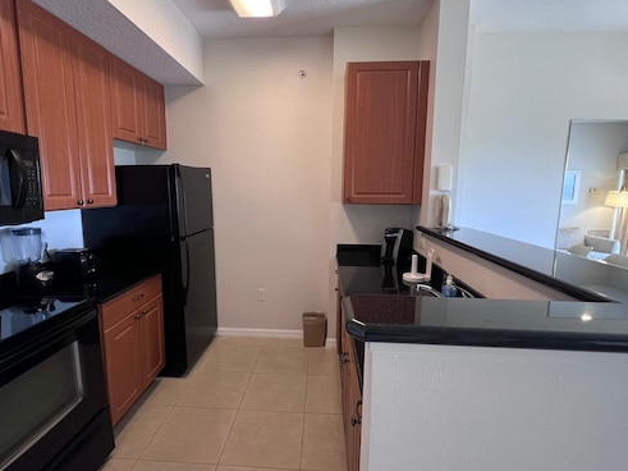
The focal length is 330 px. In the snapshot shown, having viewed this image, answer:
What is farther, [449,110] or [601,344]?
[449,110]

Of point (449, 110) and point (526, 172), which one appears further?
point (526, 172)

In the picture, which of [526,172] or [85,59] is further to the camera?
[526,172]

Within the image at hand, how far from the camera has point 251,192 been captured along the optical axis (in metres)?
3.06

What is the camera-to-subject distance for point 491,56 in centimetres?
285

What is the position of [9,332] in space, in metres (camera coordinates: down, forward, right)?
(0.37, 1.21, -1.16)

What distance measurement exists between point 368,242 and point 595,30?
2.47 meters

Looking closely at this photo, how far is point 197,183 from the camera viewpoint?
8.82ft

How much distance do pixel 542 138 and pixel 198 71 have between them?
2990 millimetres

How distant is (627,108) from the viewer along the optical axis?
2.86 meters

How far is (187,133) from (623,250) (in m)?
3.97

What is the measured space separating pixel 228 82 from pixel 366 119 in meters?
1.36

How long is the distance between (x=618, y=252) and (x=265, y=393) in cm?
319

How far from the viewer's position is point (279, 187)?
3047 mm

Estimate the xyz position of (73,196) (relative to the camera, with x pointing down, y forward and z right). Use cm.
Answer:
(-23, 185, -140)

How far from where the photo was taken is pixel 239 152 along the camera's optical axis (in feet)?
9.85

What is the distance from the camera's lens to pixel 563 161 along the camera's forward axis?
2927 millimetres

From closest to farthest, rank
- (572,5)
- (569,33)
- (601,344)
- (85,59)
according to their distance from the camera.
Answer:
(601,344) → (85,59) → (572,5) → (569,33)

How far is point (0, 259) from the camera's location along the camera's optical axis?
1.75 m

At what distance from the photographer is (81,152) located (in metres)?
1.91

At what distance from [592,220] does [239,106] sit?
323cm

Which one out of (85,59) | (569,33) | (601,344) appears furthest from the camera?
(569,33)

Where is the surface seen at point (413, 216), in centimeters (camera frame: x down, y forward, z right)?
(-16, 282, 82)
